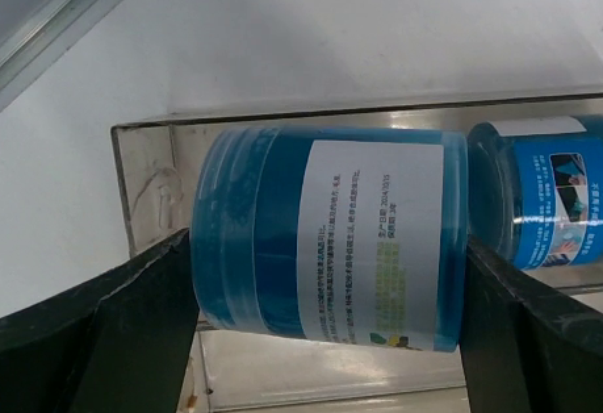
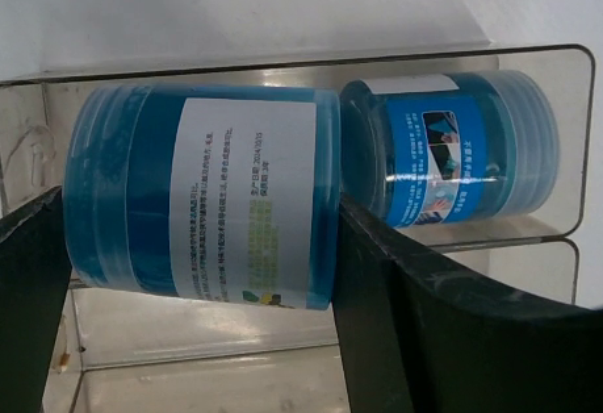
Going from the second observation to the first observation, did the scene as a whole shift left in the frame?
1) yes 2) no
2
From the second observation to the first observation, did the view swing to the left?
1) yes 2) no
1
